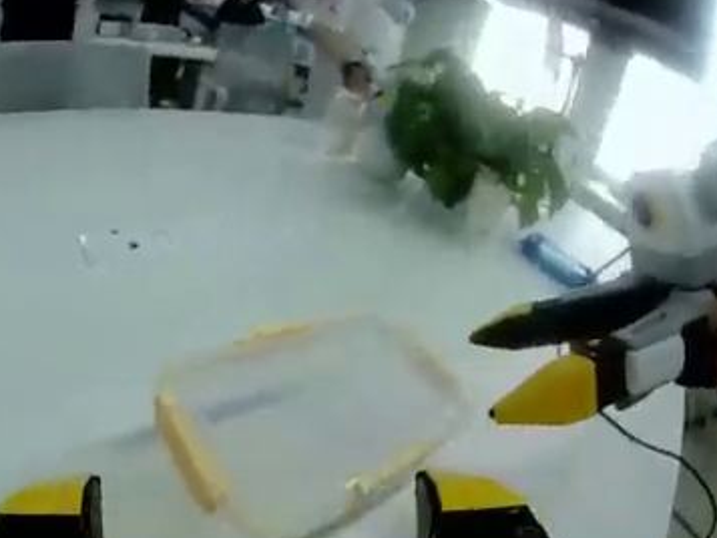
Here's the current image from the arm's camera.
### Depth estimate for the container at (300,424), please. Answer in cm. Number only.
28.7

### Compute the depth of the spot at (372,458) in camera coordinates. Answer in cm. Number only.
28.3

### From where this photo was taken, how far away is the spot at (491,292)? Answer in cm. Number only.
59.3

### Which is the far one, the spot at (173,19) or the spot at (63,127)?
spot at (173,19)

### what is distance of the spot at (99,163) to the camera
Answer in cm. Number only.
53.8

### Can you see whether the spot at (268,215) or the spot at (344,141) is farther from the camera?
spot at (344,141)

### how far apart the container at (300,424) and the spot at (173,19)
Answer in cm. Number only.
462.3

